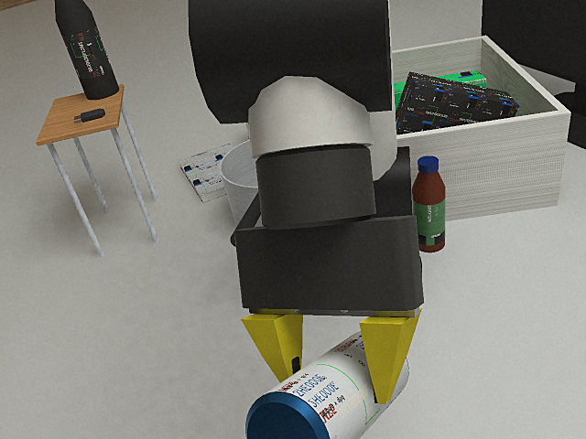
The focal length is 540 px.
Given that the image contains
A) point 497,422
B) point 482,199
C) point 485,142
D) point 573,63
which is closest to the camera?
point 497,422

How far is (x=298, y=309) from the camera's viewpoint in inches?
13.20

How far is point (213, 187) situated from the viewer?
1.10 meters

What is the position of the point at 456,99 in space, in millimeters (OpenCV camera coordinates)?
(262, -193, 862)

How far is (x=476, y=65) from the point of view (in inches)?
45.62

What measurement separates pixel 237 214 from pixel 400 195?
364 millimetres

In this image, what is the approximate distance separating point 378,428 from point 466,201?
42.9 centimetres

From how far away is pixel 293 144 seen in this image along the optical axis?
0.30 meters

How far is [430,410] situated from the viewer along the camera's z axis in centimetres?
63.0

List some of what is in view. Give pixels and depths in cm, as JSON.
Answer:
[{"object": "bottle", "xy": [429, 205], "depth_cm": 80.5}, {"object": "plug", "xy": [90, 115], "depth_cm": 87.1}, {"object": "box", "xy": [448, 104], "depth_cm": 86.7}, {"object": "can", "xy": [322, 399], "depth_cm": 28.7}]

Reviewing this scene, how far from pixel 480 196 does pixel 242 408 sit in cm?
51.1

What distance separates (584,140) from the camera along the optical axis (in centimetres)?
103.8

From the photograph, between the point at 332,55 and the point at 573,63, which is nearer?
the point at 332,55

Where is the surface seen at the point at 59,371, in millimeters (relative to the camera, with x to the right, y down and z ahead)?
(-337, 219, 774)

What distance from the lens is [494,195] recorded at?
0.89m

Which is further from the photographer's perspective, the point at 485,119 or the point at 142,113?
the point at 142,113

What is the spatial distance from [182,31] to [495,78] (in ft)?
5.01

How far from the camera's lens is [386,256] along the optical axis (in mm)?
300
